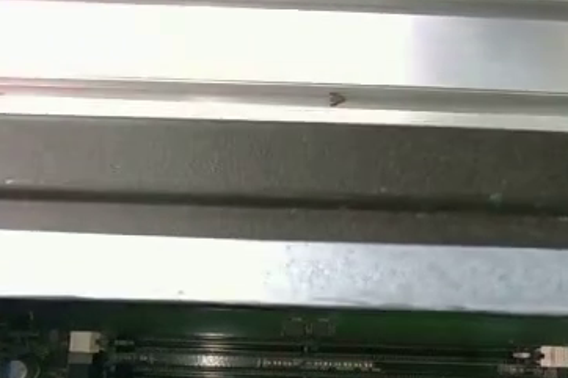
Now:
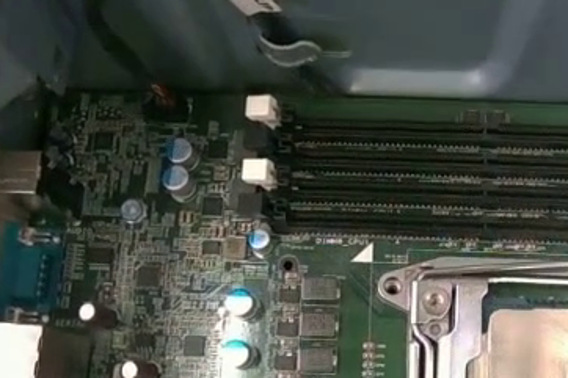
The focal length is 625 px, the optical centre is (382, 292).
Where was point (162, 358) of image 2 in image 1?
out of view
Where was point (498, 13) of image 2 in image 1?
hidden
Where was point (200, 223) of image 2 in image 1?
out of view
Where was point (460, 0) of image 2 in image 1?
hidden
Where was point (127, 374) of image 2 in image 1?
out of view
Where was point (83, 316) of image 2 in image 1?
out of view
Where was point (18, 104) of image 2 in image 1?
out of view
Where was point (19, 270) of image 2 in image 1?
out of view
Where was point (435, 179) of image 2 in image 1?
out of view
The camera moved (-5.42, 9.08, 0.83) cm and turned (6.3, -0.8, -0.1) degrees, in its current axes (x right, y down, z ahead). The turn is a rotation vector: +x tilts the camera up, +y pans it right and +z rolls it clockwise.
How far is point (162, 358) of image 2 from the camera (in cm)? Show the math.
Same point in image 1: out of view, so can't triangulate
Estimated depth ≈ 18.6 cm
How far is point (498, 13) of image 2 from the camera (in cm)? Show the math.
Same point in image 1: hidden, so can't triangulate
Estimated depth ≈ 16.5 cm
